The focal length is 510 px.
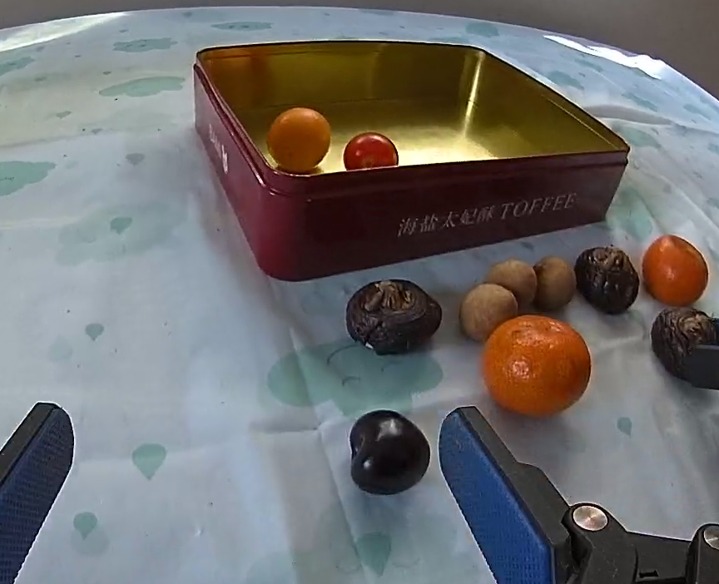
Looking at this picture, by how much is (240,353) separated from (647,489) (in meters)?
0.170

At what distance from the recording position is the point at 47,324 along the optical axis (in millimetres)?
178

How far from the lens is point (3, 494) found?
67 mm

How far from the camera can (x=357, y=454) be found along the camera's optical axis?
0.487 feet

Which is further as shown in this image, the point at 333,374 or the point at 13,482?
the point at 333,374

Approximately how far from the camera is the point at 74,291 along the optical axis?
0.193 m

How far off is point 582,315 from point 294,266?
0.461ft

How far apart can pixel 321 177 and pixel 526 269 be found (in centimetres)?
9.8

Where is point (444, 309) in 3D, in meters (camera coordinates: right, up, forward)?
(0.038, -0.008, 0.224)

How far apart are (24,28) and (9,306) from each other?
48.9cm

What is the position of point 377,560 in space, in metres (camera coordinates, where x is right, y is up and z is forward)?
(0.009, -0.080, 0.140)

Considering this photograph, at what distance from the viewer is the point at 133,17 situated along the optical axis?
49.6 cm

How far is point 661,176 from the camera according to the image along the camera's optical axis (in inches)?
14.63

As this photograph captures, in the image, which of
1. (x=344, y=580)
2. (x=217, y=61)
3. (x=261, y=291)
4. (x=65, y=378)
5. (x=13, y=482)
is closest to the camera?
(x=13, y=482)

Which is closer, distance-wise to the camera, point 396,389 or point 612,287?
point 396,389

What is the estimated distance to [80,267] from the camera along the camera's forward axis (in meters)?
0.204

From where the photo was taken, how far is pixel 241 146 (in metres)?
0.214
